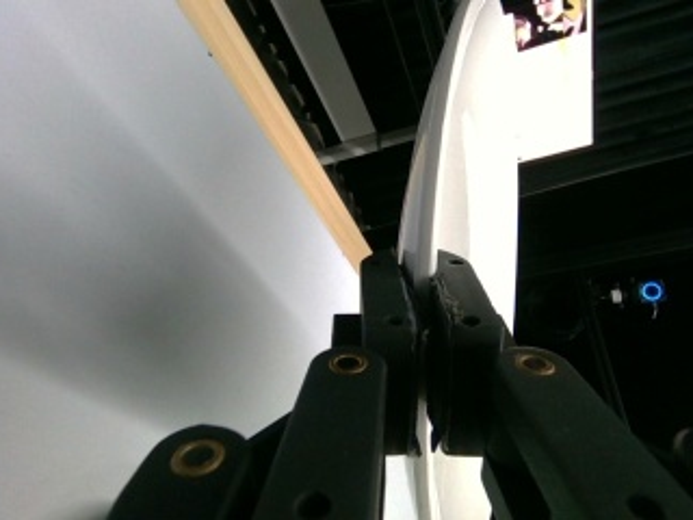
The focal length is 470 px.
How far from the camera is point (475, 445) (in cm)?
8.0

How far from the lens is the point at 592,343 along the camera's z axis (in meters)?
1.481

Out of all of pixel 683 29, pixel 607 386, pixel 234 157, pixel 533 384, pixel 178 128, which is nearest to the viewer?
pixel 533 384

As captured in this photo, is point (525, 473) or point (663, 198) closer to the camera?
point (525, 473)

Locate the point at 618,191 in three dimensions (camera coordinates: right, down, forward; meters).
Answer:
(0.872, -0.219, 1.458)

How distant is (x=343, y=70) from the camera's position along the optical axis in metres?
1.649

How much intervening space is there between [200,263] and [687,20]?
2326mm

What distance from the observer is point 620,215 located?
1474mm

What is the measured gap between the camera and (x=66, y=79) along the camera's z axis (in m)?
0.183

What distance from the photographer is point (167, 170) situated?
22.8 centimetres

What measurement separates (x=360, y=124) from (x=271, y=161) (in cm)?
146.6

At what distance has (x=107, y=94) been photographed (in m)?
0.201

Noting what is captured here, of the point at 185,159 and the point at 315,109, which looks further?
the point at 315,109

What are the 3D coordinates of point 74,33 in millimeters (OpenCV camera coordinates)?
(-107, -90, 191)

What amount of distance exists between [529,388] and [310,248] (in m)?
0.300

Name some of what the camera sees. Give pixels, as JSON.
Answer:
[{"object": "plate", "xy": [464, 163]}]

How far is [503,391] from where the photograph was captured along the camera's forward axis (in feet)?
0.220

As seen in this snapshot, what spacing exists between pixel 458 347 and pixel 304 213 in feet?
0.946
